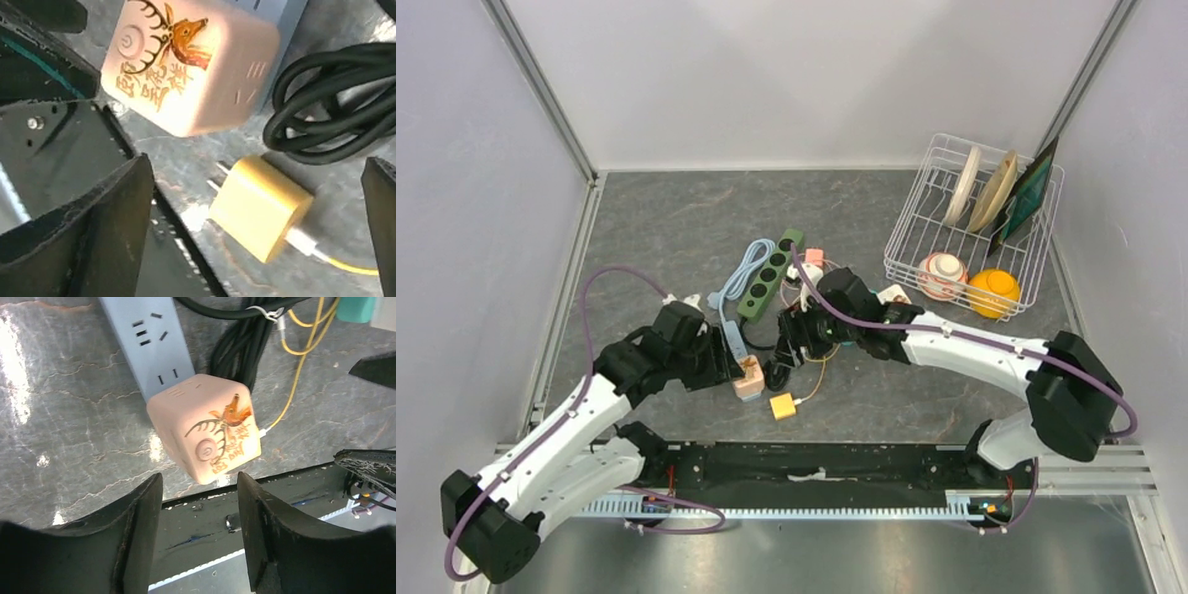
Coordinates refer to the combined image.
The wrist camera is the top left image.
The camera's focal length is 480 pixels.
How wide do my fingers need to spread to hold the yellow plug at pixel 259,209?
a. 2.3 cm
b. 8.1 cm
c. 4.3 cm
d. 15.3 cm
c. 4.3 cm
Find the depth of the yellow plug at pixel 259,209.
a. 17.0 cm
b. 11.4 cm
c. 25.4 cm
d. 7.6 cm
c. 25.4 cm
